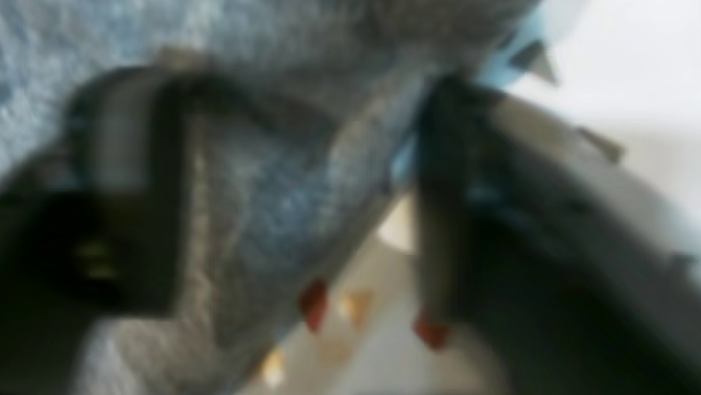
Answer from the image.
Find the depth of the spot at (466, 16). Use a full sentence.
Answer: The depth of the spot at (466, 16) is 9.2 cm.
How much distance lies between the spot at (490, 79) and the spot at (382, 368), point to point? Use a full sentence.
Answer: Measured point to point, the spot at (490, 79) and the spot at (382, 368) are 5.8 cm apart.
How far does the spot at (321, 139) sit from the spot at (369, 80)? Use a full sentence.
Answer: A straight line from the spot at (369, 80) to the spot at (321, 139) would be 1.3 cm long.
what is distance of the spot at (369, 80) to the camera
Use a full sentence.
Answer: The range from the camera to the spot at (369, 80) is 10.0 cm.
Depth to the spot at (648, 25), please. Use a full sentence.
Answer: The camera sees the spot at (648, 25) at a depth of 9.6 cm.
